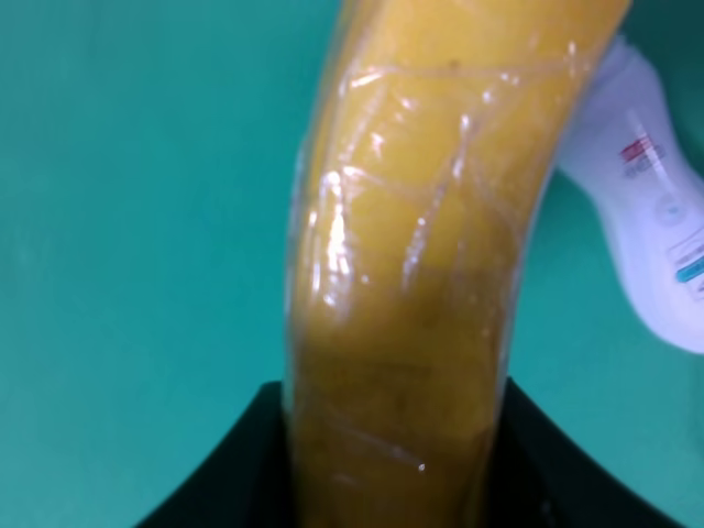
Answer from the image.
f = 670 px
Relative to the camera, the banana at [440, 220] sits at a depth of 8.4 cm.
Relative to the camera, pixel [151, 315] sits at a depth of 26.3 cm.
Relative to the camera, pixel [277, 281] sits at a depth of 26.2 cm.
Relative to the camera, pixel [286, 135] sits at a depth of 24.4 cm.
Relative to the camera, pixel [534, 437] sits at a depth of 9.8 cm.
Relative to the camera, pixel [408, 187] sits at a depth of 8.4 cm.
